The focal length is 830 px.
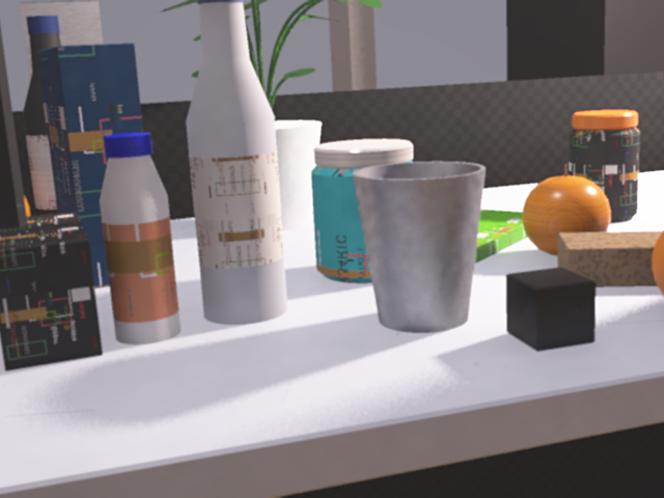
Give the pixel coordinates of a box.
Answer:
(45, 292)

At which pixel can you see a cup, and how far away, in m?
[421, 241], 0.513 m

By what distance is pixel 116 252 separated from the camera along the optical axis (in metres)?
0.533

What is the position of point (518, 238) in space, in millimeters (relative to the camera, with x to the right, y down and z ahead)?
(173, -10, 772)

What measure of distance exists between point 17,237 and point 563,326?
34.3 cm

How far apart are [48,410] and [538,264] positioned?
412mm

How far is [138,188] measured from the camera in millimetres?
526

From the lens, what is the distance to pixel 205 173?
55.5 cm

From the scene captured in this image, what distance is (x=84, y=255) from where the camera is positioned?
511 mm

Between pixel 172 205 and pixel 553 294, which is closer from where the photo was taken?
pixel 553 294

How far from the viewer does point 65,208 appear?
2.454 ft

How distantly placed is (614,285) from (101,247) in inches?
15.99

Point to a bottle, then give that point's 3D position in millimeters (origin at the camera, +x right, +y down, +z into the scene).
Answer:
(138,243), at (-122, -4, 529)

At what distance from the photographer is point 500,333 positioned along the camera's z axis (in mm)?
525

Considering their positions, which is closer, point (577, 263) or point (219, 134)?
point (219, 134)

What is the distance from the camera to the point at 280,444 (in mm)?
395

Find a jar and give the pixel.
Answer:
[608, 157]

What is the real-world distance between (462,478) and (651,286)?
0.766 m

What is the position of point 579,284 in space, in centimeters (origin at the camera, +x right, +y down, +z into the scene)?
(14.5, 2.1, 48.7)

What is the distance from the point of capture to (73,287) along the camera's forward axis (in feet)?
1.681

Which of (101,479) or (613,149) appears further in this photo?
(613,149)
